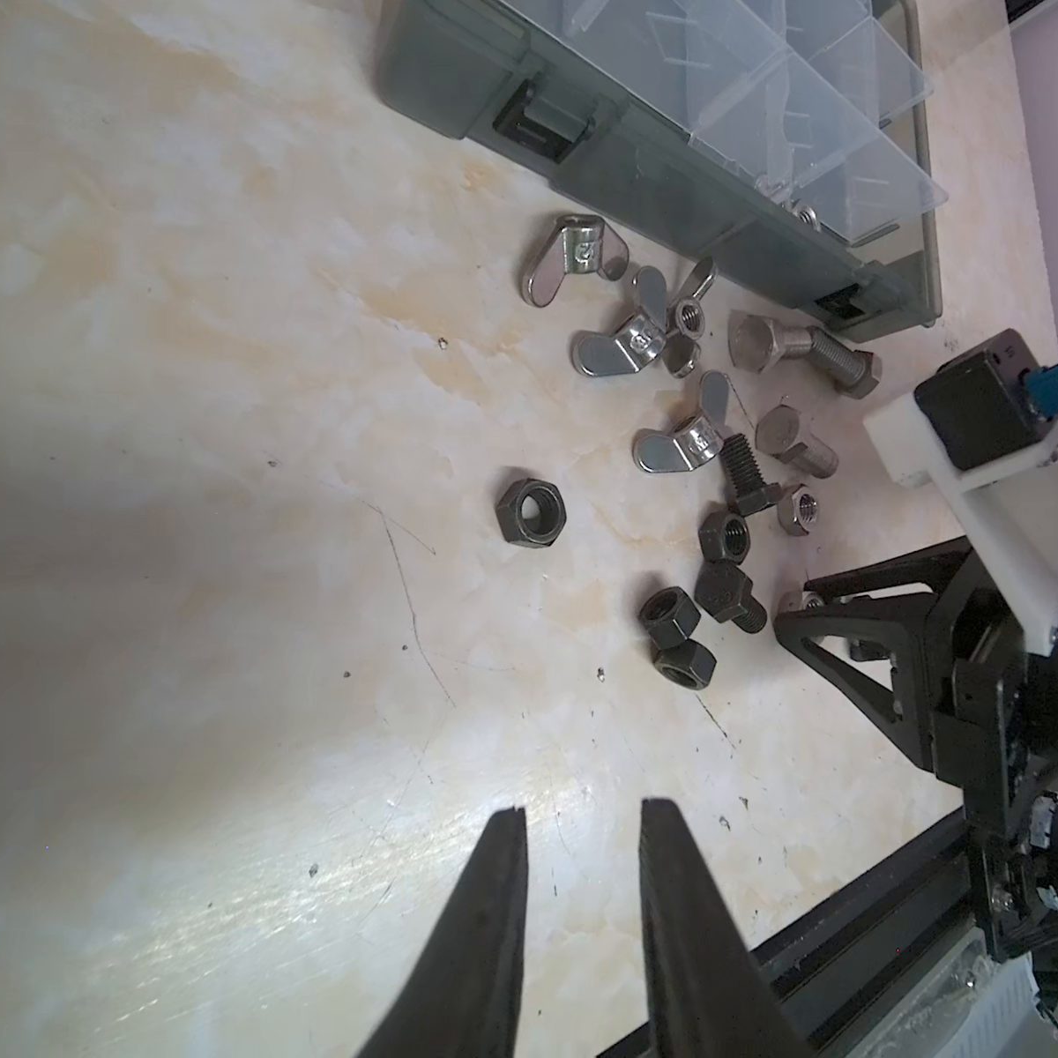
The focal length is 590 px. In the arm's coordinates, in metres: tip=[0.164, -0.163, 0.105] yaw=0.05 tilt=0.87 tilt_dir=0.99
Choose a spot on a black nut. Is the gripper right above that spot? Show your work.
Black nut: at (532, 531)
Where the gripper would land: (387, 753)
Gap right in the image ≈ 0.045 m
Gap up in the image ≈ 0.065 m
Image right, in the arm's axes = (cos(yaw), sin(yaw)) = (cos(0.05), sin(0.05)) = (0.999, 0.050)
Image up, in the arm's axes = (-sin(yaw), cos(yaw)) = (-0.050, 0.999)
Move = gap right × image right + gap up × image up = 0.045 × (0.999, 0.050) + 0.065 × (-0.050, 0.999) = (0.042, 0.067) m
New position = tip + move = (0.164, -0.163) + (0.042, 0.067) = (0.206, -0.096) m
Distance to move = √(0.042² + 0.067²) = 0.079 m
Lined up (within 0.02 m)? 0.079 ≥ 0.02, so no
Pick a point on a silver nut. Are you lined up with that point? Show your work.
Silver nut: at (796, 509)
Where the gripper would land: (387, 753)
Gap right in the image ≈ 0.190 m
Gap up in the image ≈ 0.088 m
Image right, in the arm's axes = (cos(yaw), sin(yaw)) = (cos(0.05), sin(0.05)) = (0.999, 0.050)
Image up, in the arm's axes = (-sin(yaw), cos(yaw)) = (-0.050, 0.999)
Move = gap right × image right + gap up × image up = 0.190 × (0.999, 0.050) + 0.088 × (-0.050, 0.999) = (0.185, 0.097) m
New position = tip + move = (0.164, -0.163) + (0.185, 0.097) = (0.349, -0.066) m
Distance to move = √(0.185² + 0.097²) = 0.209 m
Lined up (within 0.02 m)? 0.209 ≥ 0.02, so no
